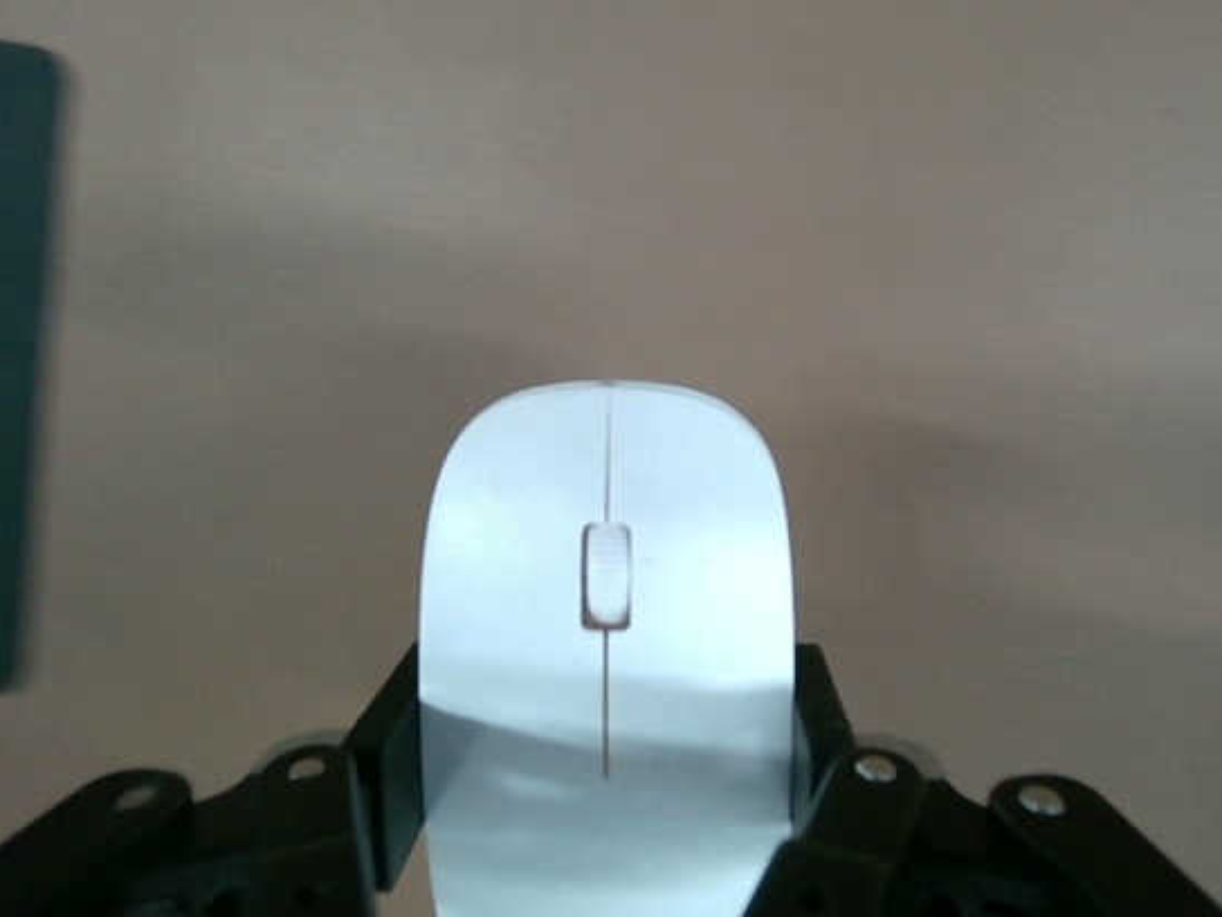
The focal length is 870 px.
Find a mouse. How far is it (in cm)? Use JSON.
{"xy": [605, 612], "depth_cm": 13.0}
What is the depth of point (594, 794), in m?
0.129
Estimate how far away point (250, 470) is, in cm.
26.1
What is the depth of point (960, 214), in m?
0.223
